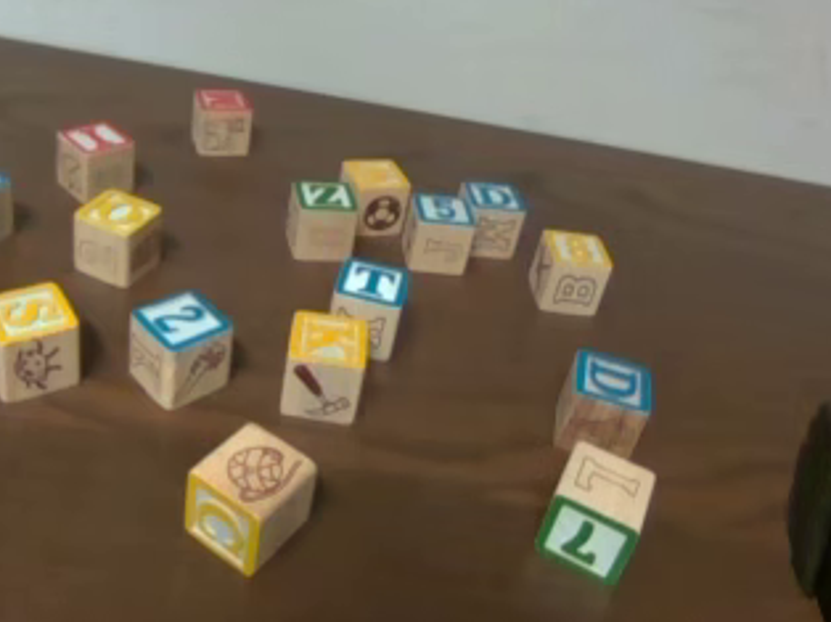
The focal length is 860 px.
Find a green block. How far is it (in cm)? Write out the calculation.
Location: (586, 541)
Endpoints: (545, 522), (627, 560)
Span in pixels = √((627 - 545)² + (560 - 522)²) = 90 px
True span ≈ 2.9 cm
Depth = focal length × true span / span in pixels = 860 × 2.9 / 90 = 27.7 cm
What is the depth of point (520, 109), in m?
0.619
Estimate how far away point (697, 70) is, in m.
0.595
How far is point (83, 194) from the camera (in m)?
0.443
